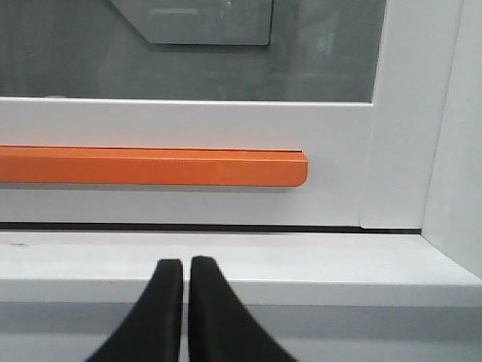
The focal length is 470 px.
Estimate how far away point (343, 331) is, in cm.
35.6
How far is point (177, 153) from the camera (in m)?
0.37
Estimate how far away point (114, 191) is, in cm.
38.0
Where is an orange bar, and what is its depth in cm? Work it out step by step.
Position in the image: (91, 166)
Edges: (94, 147), (94, 184)
Span in pixels = 184 - 147 = 37 px
Physical span ≈ 3.0 cm
Distance = focal length × physical span / span in pixels = 470 × 3.0 / 37 = 38.1 cm
